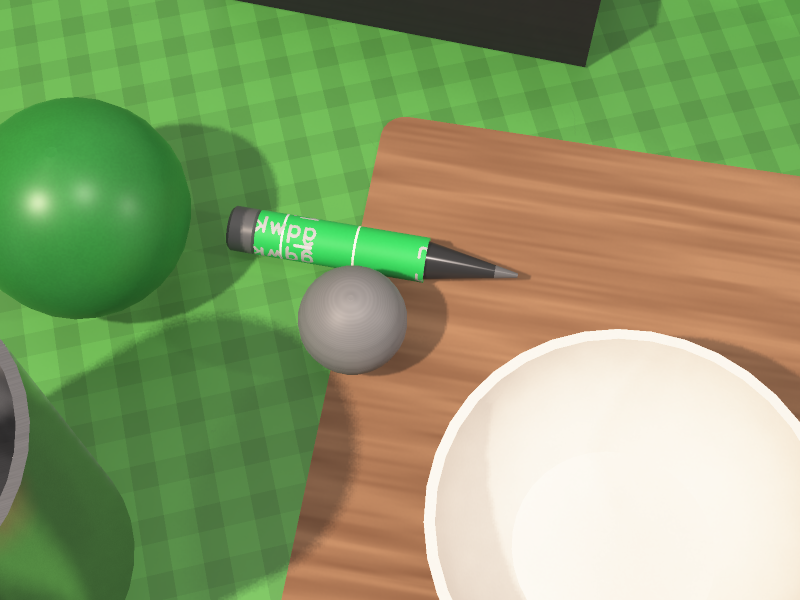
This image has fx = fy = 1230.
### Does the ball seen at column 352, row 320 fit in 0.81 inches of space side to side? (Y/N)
N

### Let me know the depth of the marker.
roughly 15.3 inches

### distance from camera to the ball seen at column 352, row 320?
roughly 14.2 inches

